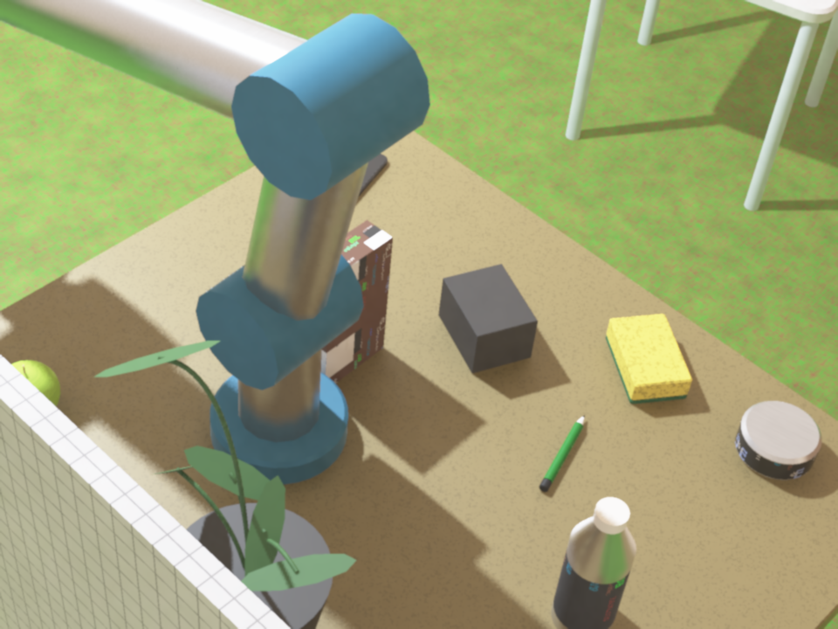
Question: Does the sponge at (648, 359) lie farther from the camera than the spot at (614, 184)?
Answer: nope

Question: What's the range from the camera to the bottle at (594, 569)? Tell me briefly.
Answer: I'd say 1.29 m.

Question: does the box at (487, 318) exceed 3 m in distance from the camera
Answer: nope

Question: The spot at (543, 483) is less than 1.9 m from camera, true?
Answer: yep

Question: Depth estimate for the pen at (561, 455), please. Tell me briefly.
Answer: I'd say 1.52 m.

Question: the camera and the spot at (465, 356) less than 3.5 m apart?
Answer: yep

Question: Please give distance of the sponge at (648, 359) from the pen at (561, 455). Tell me briefly.
Answer: Somewhere around 0.16 m.

Question: Tell me the distance from the viewpoint to the spot at (207, 279). Tell me briefly.
Answer: Roughly 1.67 m from the viewpoint.

